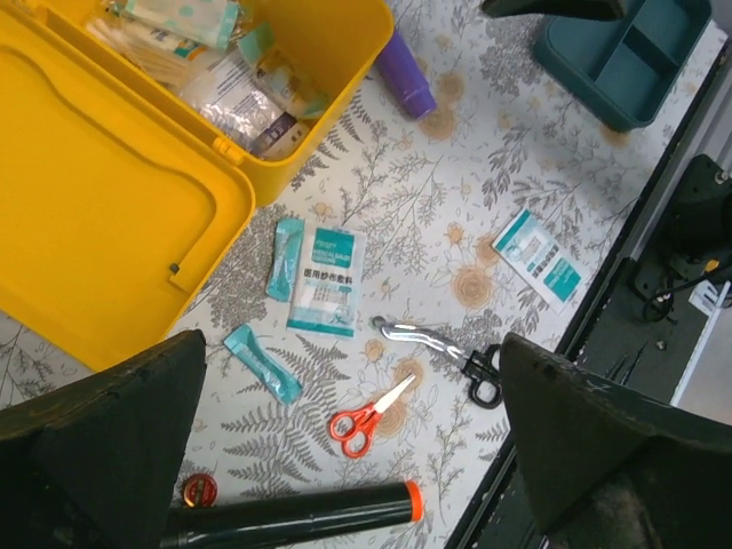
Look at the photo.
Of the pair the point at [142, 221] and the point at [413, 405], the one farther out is the point at [413, 405].
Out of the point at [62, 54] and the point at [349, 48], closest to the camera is the point at [62, 54].
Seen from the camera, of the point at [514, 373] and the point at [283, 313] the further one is the point at [283, 313].
